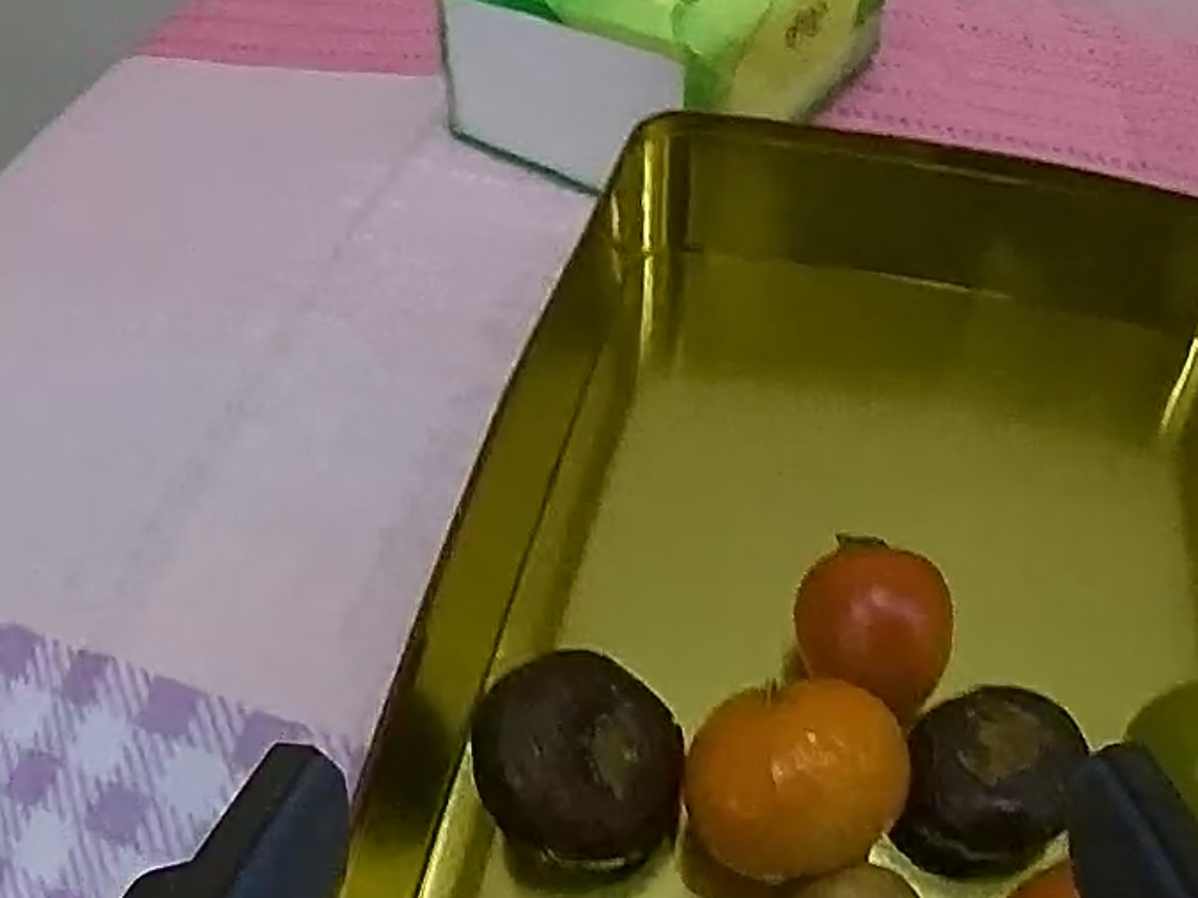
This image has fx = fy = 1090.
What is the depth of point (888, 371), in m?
0.282
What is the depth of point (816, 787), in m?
0.175
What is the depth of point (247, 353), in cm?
28.4
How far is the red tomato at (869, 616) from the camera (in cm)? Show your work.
Real size ≈ 3.2 cm
Edge pixels: (802, 585), (949, 654)
Size in the image = sqrt((949 - 802)^2 + (654 - 585)^2) = 162 px
Depth = focal length * real size / size in the image = 1090 * 3.2 / 162 = 21.5 cm
